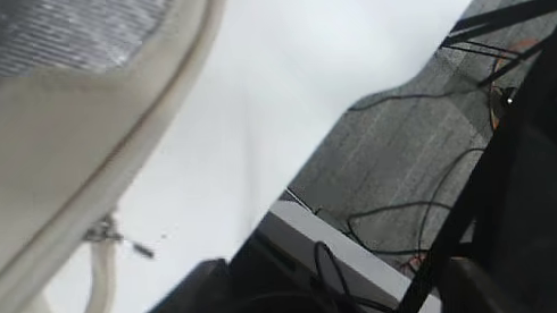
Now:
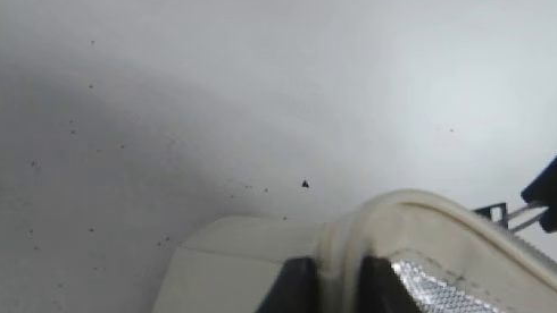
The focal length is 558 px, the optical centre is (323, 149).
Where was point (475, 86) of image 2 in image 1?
out of view
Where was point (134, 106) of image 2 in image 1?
out of view
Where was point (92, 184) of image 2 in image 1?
out of view
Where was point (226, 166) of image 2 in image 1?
out of view
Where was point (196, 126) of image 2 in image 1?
out of view
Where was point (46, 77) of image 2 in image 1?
out of view
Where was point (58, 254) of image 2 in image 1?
out of view
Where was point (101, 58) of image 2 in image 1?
out of view
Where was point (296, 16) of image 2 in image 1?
out of view
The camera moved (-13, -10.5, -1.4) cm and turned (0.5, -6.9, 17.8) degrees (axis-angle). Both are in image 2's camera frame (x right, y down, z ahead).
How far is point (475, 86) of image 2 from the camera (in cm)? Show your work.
Same point in image 1: out of view, so can't triangulate
Depth ~ 32.4 cm
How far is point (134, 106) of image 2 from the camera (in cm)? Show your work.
Same point in image 1: out of view, so can't triangulate
Depth ~ 24.8 cm
